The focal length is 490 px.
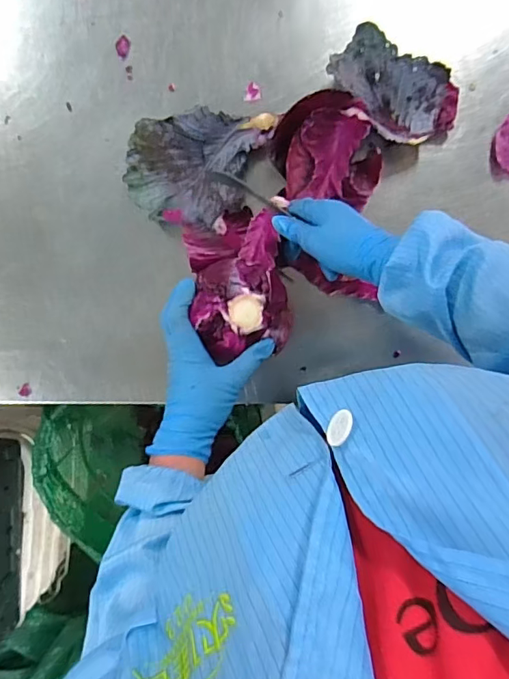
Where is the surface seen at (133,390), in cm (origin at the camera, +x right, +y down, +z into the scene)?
(-15.9, 6.6, 64.4)

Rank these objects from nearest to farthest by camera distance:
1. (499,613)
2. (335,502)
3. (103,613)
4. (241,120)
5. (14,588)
1. (499,613)
2. (335,502)
3. (103,613)
4. (241,120)
5. (14,588)

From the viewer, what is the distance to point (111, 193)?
630 mm

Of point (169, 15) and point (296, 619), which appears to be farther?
point (169, 15)

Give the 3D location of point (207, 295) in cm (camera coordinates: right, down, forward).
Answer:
(-4.9, -4.6, 51.1)

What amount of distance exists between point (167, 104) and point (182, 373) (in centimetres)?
35.3

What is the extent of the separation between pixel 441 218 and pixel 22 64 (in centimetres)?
56.5

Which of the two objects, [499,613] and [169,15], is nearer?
[499,613]

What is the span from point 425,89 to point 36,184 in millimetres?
496

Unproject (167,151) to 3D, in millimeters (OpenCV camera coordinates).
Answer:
(-105, -228, 594)

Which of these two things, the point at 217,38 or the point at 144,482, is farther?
the point at 217,38

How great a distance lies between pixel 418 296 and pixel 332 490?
0.252 m

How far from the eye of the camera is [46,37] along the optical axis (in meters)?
0.627

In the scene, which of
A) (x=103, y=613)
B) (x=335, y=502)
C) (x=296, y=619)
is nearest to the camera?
(x=296, y=619)

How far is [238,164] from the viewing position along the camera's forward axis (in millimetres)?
596

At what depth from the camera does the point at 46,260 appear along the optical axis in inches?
25.43

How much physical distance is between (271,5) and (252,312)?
1.278 feet

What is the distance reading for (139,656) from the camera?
25.3 centimetres

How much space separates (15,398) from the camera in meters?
0.660

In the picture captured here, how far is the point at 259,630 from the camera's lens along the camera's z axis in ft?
0.702

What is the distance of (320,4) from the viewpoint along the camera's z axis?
0.600 metres

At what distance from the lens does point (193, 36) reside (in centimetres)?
60.7

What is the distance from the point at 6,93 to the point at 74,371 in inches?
14.74
